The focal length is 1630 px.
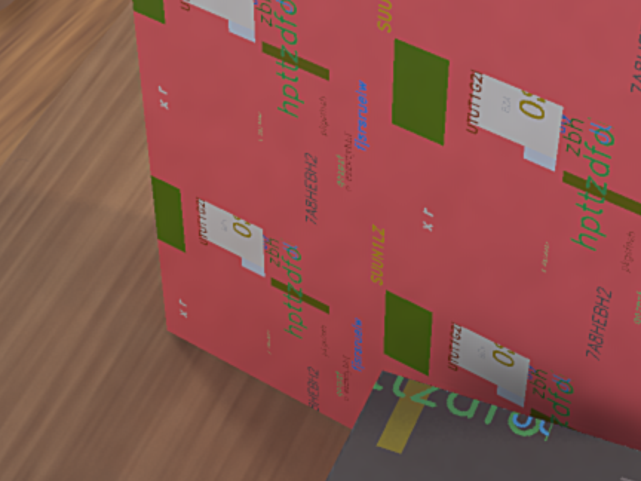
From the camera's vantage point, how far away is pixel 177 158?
0.513 metres

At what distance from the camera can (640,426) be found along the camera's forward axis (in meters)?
0.460

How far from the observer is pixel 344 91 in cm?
44.7

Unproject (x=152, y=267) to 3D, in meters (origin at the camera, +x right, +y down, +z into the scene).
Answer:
(-0.063, 0.010, 0.603)

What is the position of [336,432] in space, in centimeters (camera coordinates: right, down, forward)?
(0.5, 6.5, 54.8)

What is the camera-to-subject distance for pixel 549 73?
1.309ft

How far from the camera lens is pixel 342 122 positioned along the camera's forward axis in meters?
0.456

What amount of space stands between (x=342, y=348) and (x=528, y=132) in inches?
5.21

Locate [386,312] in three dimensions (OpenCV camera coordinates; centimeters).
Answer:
(2.0, 2.2, 49.7)

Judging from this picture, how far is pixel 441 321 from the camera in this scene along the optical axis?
1.587 feet

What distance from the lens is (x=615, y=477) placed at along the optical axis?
433 millimetres

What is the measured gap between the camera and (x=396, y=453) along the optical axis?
43.9cm

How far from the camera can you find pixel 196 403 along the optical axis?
1.829 feet
